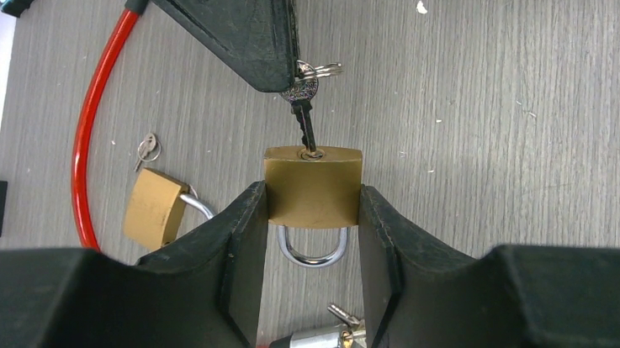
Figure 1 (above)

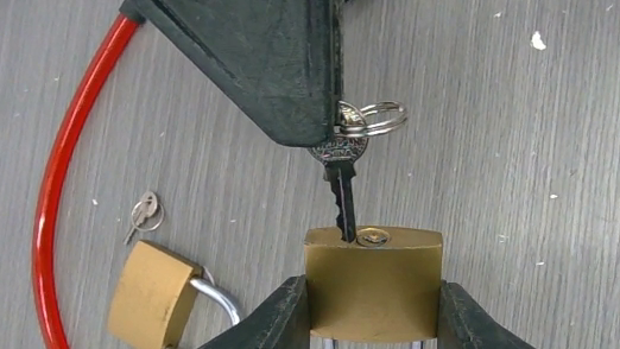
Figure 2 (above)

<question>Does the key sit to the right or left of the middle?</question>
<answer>left</answer>
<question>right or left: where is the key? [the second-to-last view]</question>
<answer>left</answer>
